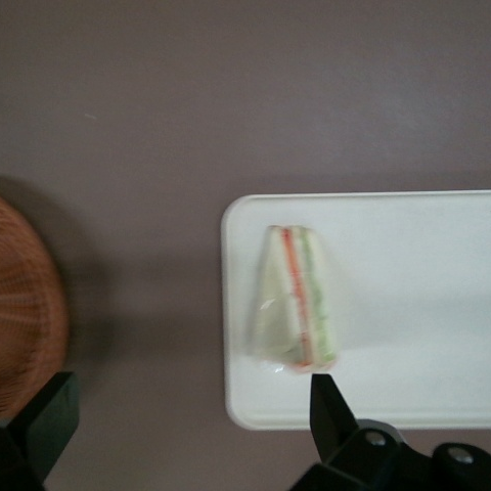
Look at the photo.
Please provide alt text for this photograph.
A wrapped sandwich wedge rests on a white tray on a grey-brown surface, with a brown woven item at the left and black gripper fingers at the bottom edge.
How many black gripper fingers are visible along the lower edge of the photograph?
Two black gripper fingers are visible.
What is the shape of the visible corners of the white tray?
The visible corners of the tray are rounded.
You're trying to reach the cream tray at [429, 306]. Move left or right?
right
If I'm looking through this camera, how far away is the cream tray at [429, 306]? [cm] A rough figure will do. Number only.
43
